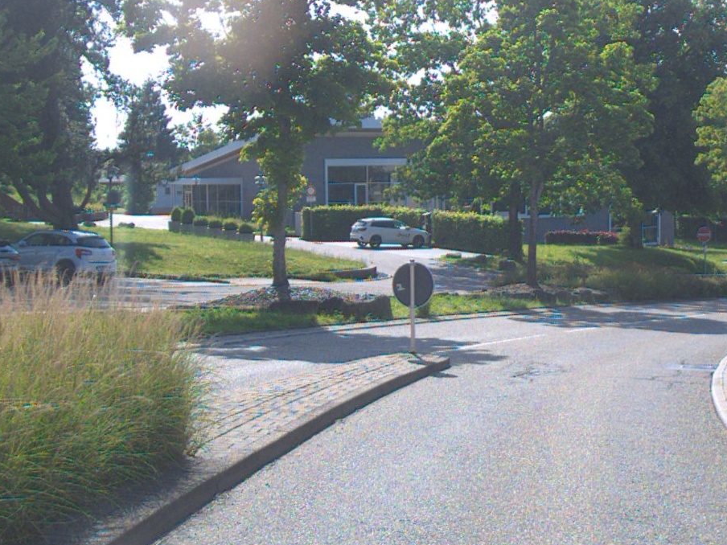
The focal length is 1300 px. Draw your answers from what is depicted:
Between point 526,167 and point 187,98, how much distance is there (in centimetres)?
1482

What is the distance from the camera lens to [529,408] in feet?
42.6

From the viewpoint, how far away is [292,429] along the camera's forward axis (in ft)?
33.1

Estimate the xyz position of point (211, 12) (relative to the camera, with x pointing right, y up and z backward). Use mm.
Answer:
(-3507, 5764, -30313)

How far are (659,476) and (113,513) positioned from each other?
4037 mm

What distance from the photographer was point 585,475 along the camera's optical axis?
29.6ft

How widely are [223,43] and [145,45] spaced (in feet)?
5.51

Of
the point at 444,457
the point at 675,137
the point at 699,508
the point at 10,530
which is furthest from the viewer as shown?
the point at 675,137

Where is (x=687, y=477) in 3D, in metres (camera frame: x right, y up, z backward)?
(2.28, -1.37, -9.06)

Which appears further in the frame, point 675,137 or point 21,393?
point 675,137

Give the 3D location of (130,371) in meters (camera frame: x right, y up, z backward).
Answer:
(-1.33, -0.54, -7.54)

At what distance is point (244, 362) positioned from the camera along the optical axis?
17.8 m

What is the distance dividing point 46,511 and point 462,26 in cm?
6053

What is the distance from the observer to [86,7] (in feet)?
170

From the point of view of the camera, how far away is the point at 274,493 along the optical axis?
821cm

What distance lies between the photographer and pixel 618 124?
128 feet

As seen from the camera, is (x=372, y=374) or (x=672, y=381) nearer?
(x=372, y=374)

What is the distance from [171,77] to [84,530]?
23369mm

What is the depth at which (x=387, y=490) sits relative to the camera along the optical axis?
842 centimetres

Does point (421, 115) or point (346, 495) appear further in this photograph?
point (421, 115)

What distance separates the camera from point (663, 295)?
4769cm

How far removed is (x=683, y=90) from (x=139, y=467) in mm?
68772

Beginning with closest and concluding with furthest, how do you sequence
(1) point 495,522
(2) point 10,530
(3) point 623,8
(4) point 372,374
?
(2) point 10,530 < (1) point 495,522 < (4) point 372,374 < (3) point 623,8
